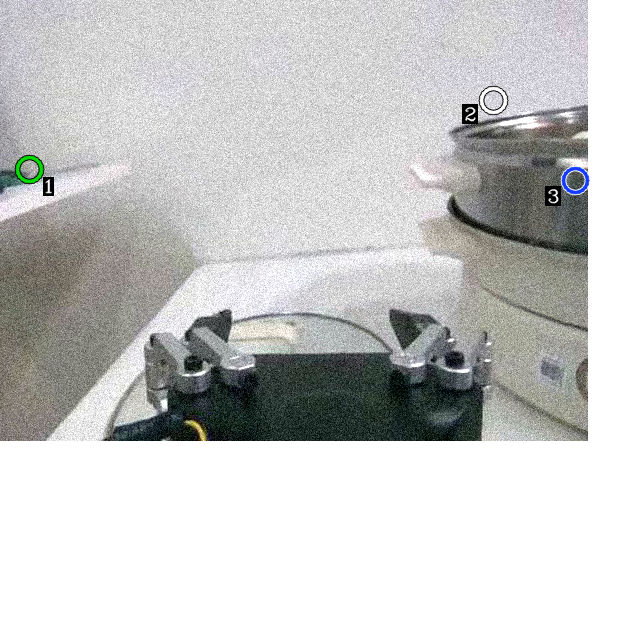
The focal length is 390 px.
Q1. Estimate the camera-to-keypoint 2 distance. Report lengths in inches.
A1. 24.2 in

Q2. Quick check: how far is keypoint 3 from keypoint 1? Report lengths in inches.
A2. 32.9 in

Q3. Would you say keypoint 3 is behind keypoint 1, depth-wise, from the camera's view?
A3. no

